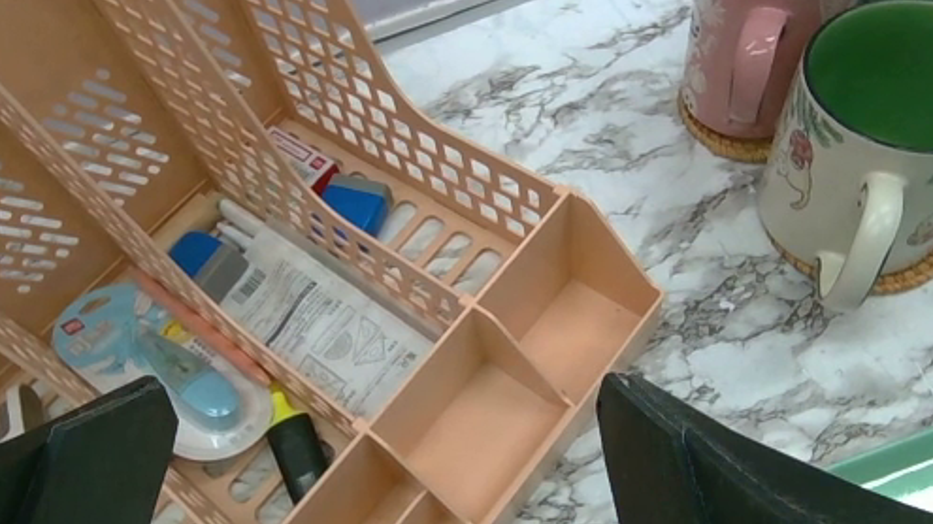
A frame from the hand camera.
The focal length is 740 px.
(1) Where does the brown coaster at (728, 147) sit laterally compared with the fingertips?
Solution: Just about 0.21m to the right.
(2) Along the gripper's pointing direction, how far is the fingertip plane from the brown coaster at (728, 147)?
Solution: About 0.30m, forward only.
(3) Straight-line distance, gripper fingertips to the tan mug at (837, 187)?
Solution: The gap is 0.31m.
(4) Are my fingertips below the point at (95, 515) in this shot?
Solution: No.
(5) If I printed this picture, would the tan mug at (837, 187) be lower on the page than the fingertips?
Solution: No.
